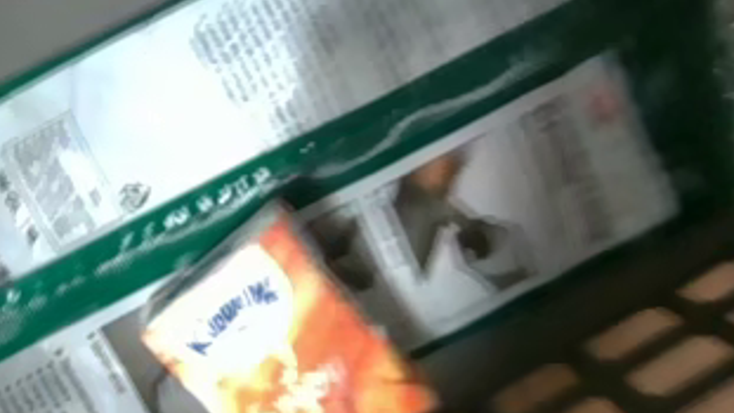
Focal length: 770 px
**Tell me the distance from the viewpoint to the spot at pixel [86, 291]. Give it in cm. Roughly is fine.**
22

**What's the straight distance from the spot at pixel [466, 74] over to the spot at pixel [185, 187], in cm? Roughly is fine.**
9

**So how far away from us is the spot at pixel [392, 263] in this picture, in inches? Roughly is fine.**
10

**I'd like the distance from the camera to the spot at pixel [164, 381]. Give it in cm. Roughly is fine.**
23

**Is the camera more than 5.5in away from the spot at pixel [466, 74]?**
yes

